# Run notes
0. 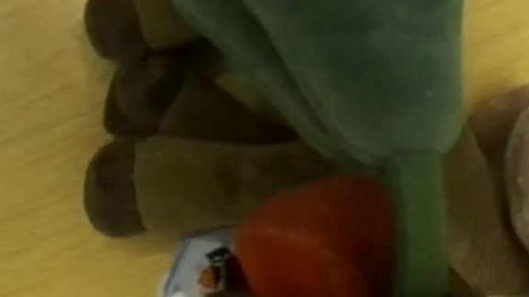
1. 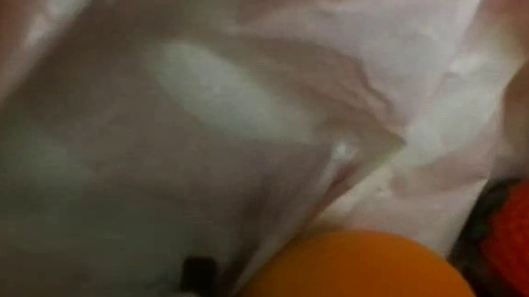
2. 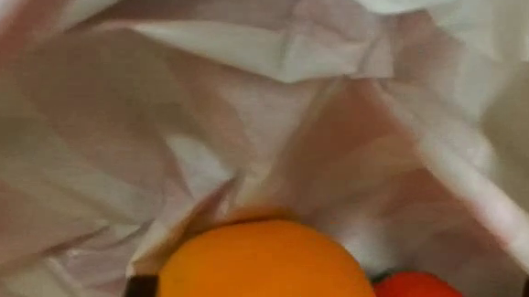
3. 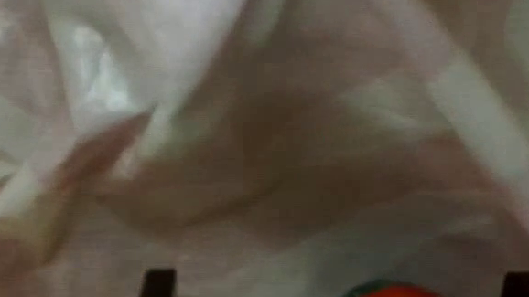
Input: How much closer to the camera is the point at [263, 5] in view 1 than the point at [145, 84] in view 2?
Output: 0.09 metres
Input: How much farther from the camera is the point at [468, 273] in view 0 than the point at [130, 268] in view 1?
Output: 0.07 metres
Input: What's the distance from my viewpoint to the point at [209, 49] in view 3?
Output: about 0.15 metres
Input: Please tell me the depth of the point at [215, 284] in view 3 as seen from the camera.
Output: about 0.18 metres
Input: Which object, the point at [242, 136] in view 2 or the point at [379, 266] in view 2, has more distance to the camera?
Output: the point at [379, 266] in view 2
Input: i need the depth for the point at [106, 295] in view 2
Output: about 0.23 metres
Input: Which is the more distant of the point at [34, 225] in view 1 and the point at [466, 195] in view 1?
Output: the point at [466, 195] in view 1
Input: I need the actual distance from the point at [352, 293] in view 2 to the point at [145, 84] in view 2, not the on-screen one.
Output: about 0.09 metres
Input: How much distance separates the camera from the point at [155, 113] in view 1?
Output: about 0.13 metres
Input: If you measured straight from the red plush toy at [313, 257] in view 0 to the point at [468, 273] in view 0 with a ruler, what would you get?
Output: about 0.10 metres
